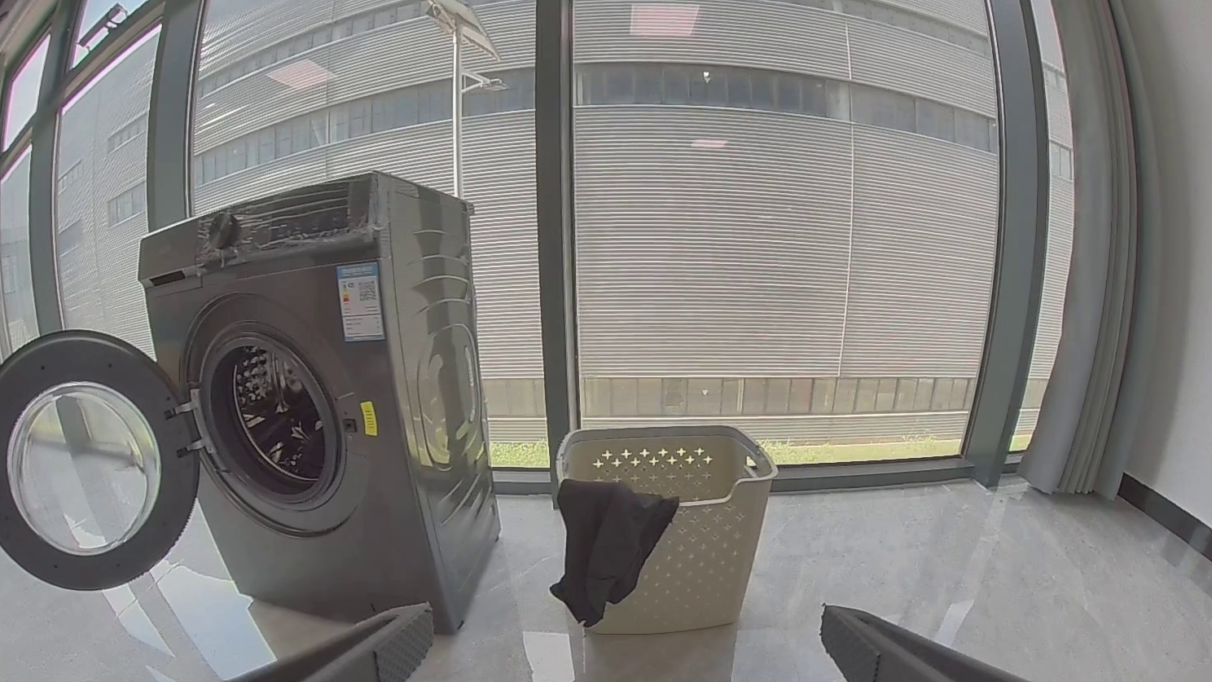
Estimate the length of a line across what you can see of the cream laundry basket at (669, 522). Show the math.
Actual size ≈ 42.3 cm
Endpoints: (665, 425), (674, 631)
Size in pixels = √((674 − 665)² + (631 − 425)²) = 206 px
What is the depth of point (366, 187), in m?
0.49
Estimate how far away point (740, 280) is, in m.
1.15
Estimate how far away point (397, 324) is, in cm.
57.6
